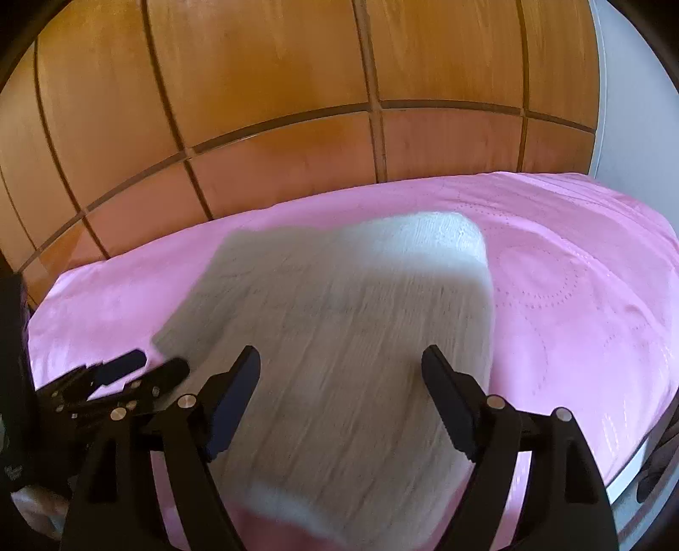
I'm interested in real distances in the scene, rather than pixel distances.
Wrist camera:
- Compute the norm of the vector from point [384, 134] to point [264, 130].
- Approximately 8.8in.
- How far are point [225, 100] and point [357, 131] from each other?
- Approximately 10.0in.
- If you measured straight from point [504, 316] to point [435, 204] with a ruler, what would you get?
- Approximately 9.6in.
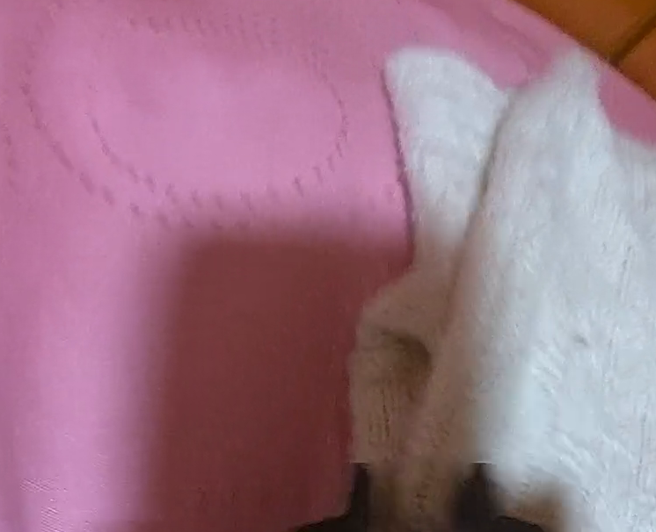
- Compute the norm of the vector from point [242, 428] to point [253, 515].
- Approximately 0.9in.
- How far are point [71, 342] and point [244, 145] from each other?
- Approximately 3.7in.
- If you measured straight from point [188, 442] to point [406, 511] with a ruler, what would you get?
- Approximately 2.2in.
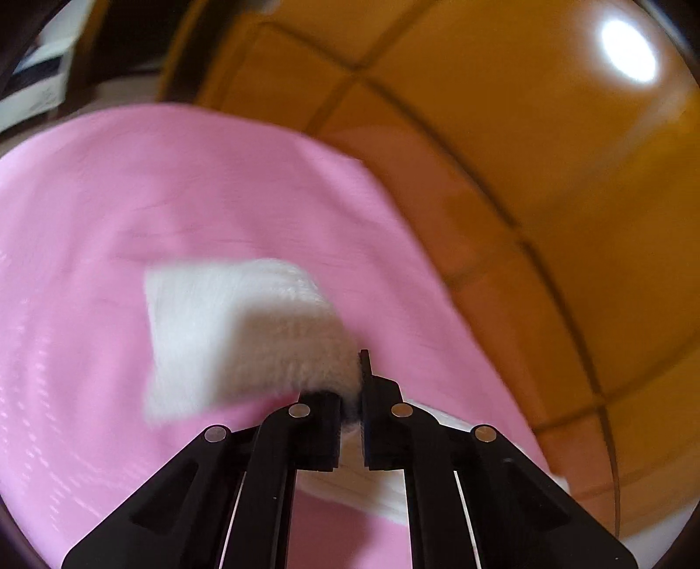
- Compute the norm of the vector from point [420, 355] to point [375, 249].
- Approximately 5.5in.
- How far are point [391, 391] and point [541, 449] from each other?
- Approximately 24.1in.
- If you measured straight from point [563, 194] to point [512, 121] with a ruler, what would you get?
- Approximately 4.8in.
